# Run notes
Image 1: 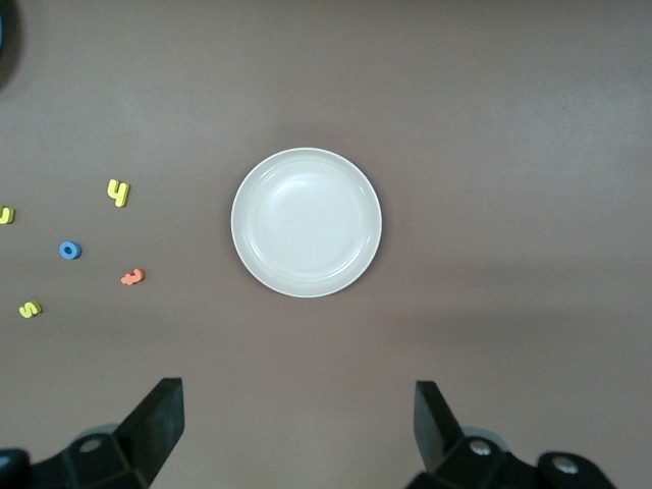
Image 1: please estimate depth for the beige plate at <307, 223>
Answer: 53.9cm
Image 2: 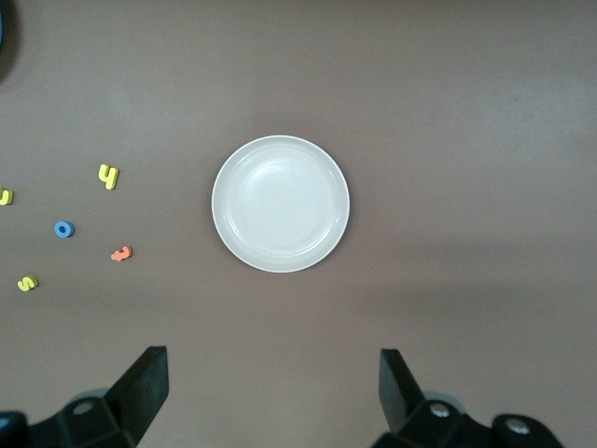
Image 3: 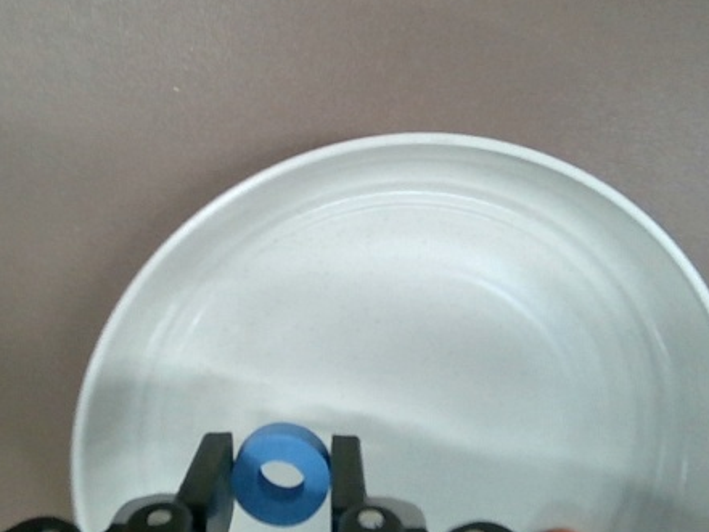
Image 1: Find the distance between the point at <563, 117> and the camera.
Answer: 51.4cm
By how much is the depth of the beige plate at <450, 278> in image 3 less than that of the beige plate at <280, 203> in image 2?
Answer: 34.2cm
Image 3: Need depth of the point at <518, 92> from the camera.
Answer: 19.5cm
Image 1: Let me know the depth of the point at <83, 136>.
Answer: 52.9cm
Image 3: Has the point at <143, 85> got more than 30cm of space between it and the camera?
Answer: nope
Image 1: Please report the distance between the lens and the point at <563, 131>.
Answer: 51.6cm
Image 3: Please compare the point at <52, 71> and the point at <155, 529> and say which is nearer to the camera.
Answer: the point at <155, 529>
